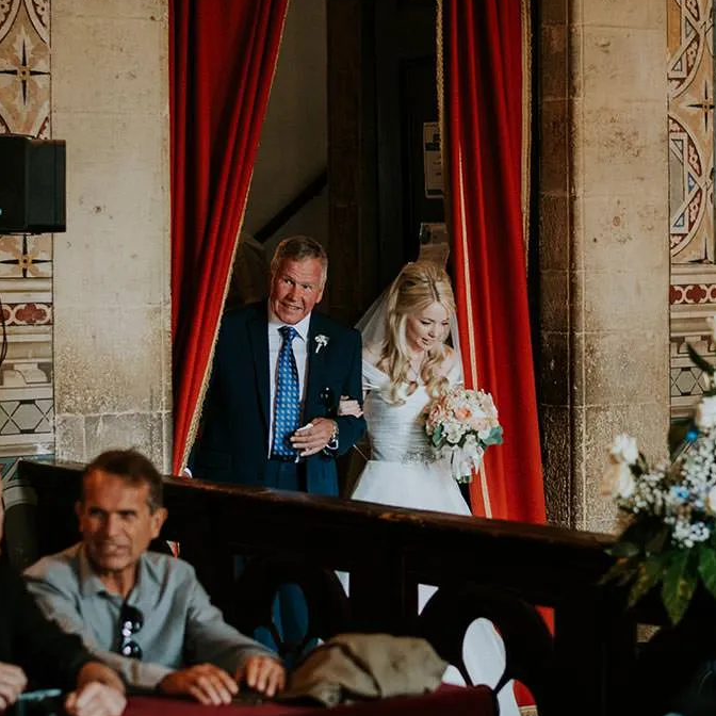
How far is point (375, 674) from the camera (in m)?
3.736
